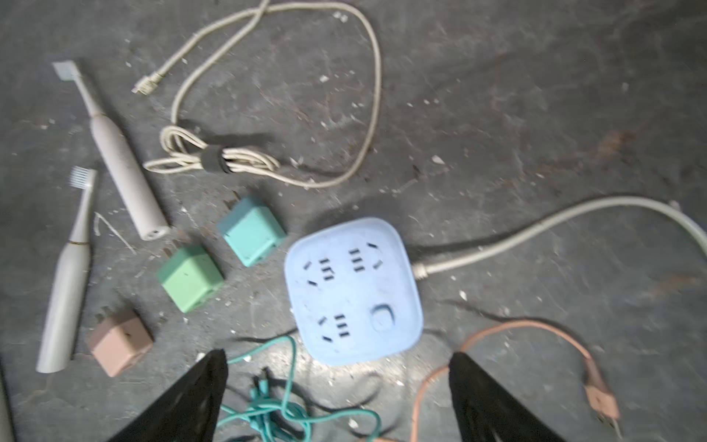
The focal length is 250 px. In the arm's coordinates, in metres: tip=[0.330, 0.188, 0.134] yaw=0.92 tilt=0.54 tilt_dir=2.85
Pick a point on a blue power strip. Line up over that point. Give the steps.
Blue power strip: at (354, 291)
Where the gripper would land: (367, 298)
Gap right in the image: about -0.011 m
Gap up in the image: about 0.004 m
Image right, in the arm's axes = (cos(yaw), sin(yaw)) = (cos(0.92), sin(0.92)) = (0.606, 0.796)
Image up, in the arm's axes = (-sin(yaw), cos(yaw)) = (-0.796, 0.606)
Move = gap right * image right + gap up * image up = -0.011 * (0.606, 0.796) + 0.004 * (-0.796, 0.606) = (-0.010, -0.006) m
New position = tip + move = (0.330, 0.188) + (-0.010, -0.006) = (0.320, 0.182) m
Length of the move = sqrt((-0.010)^2 + (-0.006)^2) = 0.012 m
Lined up before moving (within 0.02 m)? 0.012 < 0.02, so yes
